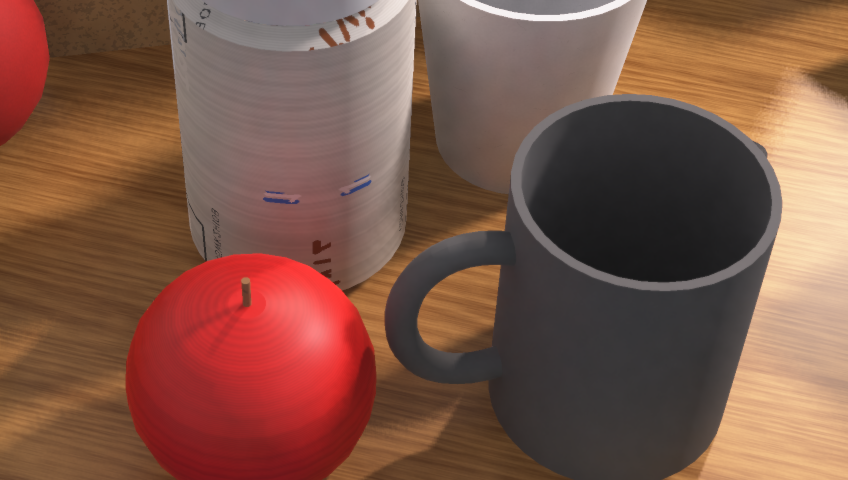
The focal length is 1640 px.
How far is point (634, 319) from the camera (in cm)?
45.2
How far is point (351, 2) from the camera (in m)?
0.467
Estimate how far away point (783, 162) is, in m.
0.612
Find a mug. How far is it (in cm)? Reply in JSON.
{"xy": [590, 331], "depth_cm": 46.1}
